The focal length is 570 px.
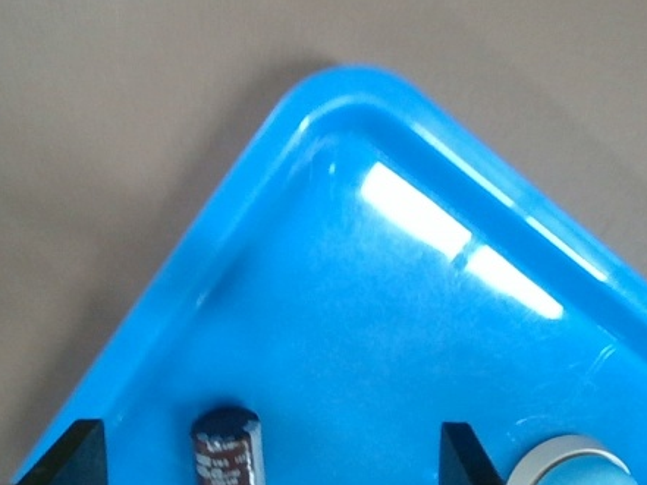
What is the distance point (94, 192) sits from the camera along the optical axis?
0.731ft

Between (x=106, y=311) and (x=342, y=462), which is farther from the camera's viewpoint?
(x=342, y=462)

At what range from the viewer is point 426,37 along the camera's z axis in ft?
0.773

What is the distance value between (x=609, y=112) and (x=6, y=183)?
258 mm

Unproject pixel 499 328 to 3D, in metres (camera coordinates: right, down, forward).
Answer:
(0.083, 0.041, 0.269)

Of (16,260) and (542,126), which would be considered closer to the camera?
(16,260)

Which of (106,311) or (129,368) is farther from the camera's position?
(106,311)

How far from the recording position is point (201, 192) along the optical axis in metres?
0.231

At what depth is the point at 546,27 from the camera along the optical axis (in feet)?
0.802

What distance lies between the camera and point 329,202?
24.0 centimetres

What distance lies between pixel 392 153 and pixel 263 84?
0.195 feet

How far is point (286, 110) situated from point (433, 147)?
58 mm

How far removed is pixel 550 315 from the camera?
0.273 meters

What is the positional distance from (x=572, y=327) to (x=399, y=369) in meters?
0.088

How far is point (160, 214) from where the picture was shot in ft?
0.753

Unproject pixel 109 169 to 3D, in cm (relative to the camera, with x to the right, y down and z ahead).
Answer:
(-8.5, -2.9, 22.2)

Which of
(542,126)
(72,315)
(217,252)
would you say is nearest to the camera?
(217,252)

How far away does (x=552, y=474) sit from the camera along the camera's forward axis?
10.98 inches

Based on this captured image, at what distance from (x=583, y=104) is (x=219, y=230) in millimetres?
172

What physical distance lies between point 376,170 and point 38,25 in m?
0.142

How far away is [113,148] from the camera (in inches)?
8.69

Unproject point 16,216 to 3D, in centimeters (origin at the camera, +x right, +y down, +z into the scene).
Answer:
(-12.0, -1.0, 21.9)

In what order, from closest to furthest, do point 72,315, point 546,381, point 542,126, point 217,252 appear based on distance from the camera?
1. point 217,252
2. point 72,315
3. point 542,126
4. point 546,381
